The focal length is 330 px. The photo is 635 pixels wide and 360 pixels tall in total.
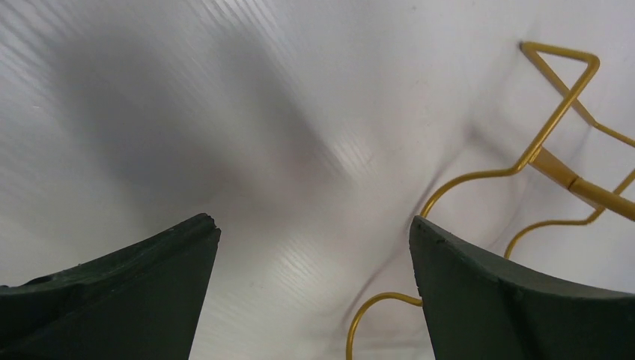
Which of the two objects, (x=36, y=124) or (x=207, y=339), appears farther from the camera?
(x=207, y=339)

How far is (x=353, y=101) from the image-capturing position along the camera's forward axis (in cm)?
17.2

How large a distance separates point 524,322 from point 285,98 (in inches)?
5.02

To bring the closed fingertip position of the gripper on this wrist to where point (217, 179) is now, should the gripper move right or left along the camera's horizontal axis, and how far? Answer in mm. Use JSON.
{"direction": "left", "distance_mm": 47}

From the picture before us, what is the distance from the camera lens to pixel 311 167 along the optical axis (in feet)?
0.596

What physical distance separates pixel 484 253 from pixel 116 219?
154 millimetres

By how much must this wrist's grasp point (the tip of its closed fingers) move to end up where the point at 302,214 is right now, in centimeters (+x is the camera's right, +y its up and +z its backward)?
(-0.7, -0.2, -4.6)

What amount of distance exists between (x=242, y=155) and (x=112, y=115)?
56 millimetres

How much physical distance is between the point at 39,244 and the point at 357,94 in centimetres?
16.3

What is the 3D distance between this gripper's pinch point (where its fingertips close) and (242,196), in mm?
45

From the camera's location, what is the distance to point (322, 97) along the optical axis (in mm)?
163

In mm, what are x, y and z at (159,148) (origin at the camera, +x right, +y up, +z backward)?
(-71, 15, -142)

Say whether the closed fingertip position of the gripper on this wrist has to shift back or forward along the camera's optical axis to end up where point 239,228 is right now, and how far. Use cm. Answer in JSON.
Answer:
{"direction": "forward", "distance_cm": 3.2}

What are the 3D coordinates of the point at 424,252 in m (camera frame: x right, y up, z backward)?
(0.040, -0.027, -0.126)

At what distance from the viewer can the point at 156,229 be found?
6.33 inches

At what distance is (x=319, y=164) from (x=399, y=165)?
5.8 centimetres

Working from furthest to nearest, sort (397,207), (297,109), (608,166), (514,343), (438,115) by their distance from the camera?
(608,166) → (397,207) → (438,115) → (297,109) → (514,343)

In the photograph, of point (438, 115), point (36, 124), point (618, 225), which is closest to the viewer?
point (36, 124)

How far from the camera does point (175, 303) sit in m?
0.109

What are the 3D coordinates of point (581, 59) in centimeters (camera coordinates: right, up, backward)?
(18.3, 8.8, -22.7)

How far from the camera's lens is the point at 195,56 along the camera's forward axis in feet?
0.427

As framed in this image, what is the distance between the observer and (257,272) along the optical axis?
0.205m

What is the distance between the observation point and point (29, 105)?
11.6 centimetres

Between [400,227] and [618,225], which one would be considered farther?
[618,225]

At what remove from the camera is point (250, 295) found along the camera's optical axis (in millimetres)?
213

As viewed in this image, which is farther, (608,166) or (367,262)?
(608,166)

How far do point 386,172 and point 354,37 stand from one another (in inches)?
3.40
